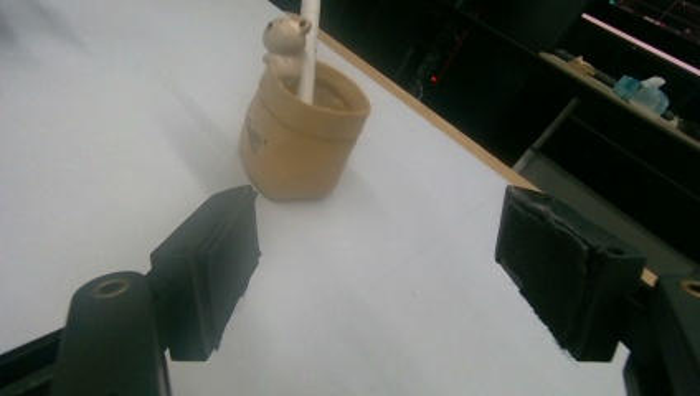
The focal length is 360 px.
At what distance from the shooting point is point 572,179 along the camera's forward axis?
154.7 centimetres

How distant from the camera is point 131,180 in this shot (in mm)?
214

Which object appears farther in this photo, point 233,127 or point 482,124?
point 482,124

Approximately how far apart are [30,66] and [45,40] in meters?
0.047

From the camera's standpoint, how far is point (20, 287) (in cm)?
15.0

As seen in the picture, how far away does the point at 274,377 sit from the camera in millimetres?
163

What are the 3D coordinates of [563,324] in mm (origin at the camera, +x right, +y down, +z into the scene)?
(44, 26, 73)

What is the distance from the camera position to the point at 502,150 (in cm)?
168.1

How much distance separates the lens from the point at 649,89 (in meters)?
1.008

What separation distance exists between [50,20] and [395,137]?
334mm

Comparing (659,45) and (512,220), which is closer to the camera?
(512,220)

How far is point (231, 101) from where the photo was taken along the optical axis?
0.325m

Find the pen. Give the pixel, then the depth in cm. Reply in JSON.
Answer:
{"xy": [309, 50], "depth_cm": 23.4}

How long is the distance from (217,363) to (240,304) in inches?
1.24

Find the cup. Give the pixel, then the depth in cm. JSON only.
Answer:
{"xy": [302, 137], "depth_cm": 21.5}

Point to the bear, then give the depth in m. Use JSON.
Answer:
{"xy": [284, 42], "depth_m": 0.220}

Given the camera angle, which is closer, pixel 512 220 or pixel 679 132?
pixel 512 220

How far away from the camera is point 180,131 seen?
267mm

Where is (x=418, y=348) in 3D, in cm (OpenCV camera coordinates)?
(4.0, 8.7, 20.5)

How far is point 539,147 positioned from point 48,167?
5.689ft
